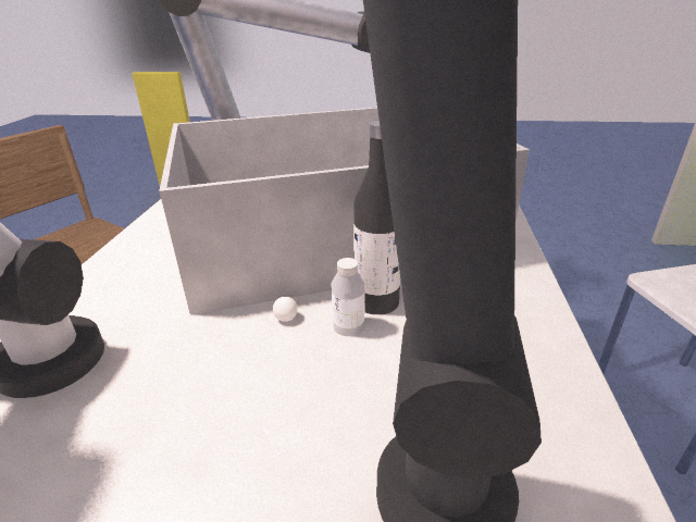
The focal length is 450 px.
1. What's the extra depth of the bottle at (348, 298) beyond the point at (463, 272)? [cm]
by 37.5 centimeters
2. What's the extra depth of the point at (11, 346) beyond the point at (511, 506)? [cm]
by 16.0 centimeters
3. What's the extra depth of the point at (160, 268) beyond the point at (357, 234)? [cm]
by 19.4 centimeters
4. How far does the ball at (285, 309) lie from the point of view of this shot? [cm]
The depth is 70.6 centimeters.
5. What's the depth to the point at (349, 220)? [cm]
Close to 74.3 centimeters.
